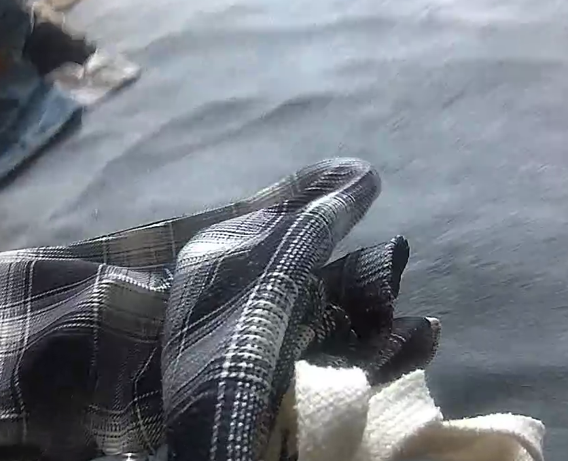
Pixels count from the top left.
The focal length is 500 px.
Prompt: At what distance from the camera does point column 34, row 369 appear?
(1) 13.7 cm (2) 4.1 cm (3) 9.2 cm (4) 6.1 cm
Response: 1

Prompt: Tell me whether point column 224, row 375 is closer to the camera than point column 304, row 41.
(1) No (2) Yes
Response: 2

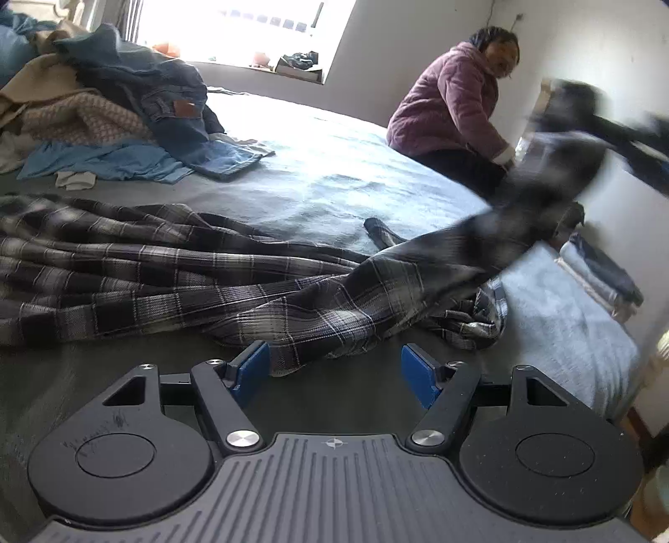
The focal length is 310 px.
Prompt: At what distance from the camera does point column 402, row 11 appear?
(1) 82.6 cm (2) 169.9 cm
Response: 2

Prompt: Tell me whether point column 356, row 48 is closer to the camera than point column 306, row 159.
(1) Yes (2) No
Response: 2

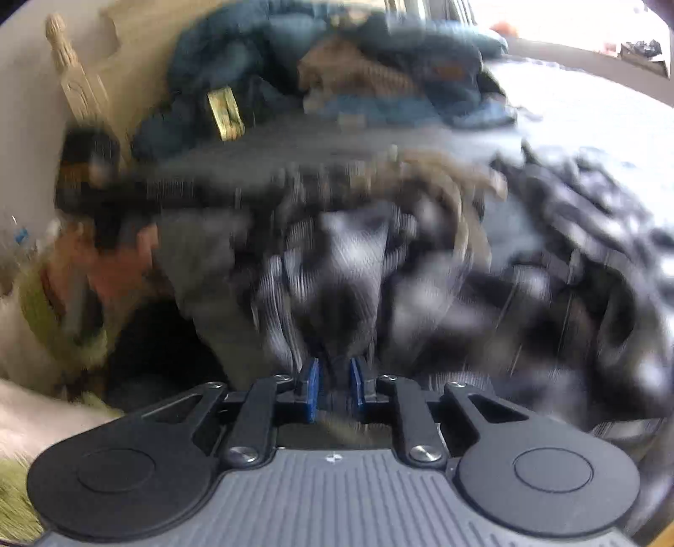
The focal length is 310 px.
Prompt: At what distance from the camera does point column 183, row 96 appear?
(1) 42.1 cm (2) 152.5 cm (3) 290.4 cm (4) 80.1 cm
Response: 4

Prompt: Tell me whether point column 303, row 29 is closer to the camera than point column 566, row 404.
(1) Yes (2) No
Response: 2

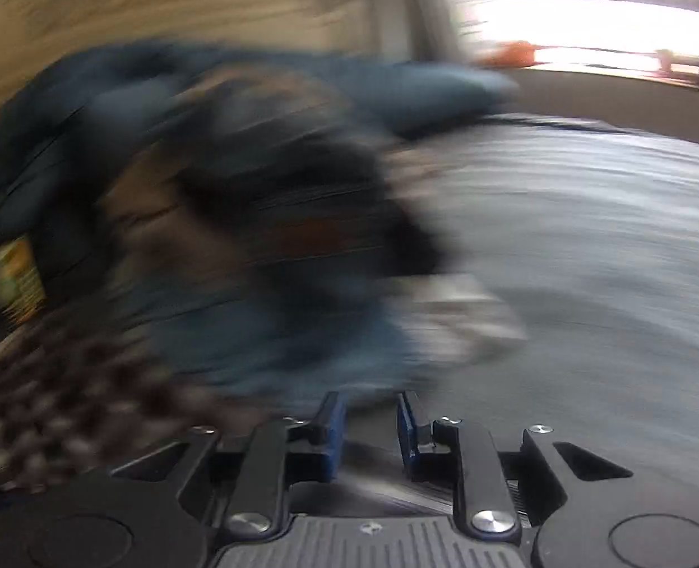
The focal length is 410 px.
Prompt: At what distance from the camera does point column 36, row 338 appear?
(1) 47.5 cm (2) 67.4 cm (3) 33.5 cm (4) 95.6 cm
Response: 1

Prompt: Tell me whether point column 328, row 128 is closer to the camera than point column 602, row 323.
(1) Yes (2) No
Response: 2

